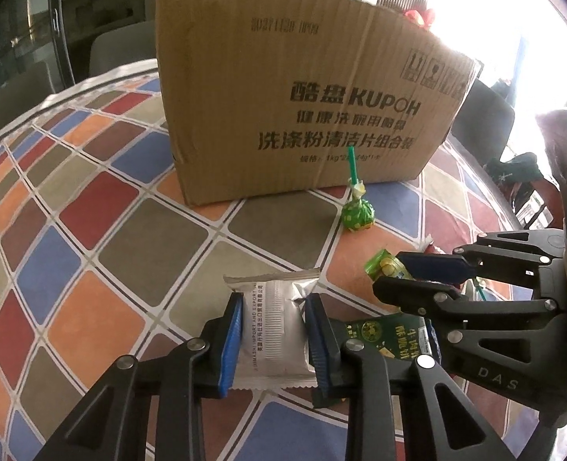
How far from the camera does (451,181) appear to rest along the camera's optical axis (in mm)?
259

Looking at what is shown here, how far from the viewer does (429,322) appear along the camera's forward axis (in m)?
0.137

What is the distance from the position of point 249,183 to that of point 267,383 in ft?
0.420

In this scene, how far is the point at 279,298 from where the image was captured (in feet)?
0.362

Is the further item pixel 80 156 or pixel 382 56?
pixel 80 156

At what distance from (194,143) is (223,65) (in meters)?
0.049

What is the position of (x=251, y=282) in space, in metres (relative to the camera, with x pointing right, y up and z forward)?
(-0.016, -0.027, 0.120)

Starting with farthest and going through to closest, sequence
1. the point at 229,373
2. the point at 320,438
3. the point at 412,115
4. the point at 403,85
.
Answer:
the point at 412,115
the point at 403,85
the point at 320,438
the point at 229,373

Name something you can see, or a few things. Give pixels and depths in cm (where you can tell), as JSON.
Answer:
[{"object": "cardboard KUPOH box", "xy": [317, 102], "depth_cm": 12.5}, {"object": "checkered tablecloth", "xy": [62, 247]}, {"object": "candy", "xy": [385, 266], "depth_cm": 14.1}, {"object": "white foil snack packet", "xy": [272, 325], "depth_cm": 10.4}]

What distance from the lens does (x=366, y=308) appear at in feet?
0.492

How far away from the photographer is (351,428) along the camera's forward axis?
47mm

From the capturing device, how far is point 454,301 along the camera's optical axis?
91 mm

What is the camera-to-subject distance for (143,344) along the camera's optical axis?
115 mm

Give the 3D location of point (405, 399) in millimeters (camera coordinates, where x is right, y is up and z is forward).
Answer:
(43, -57, 60)

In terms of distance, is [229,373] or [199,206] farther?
[199,206]

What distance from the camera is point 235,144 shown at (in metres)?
0.135

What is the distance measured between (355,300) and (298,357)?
0.221 ft
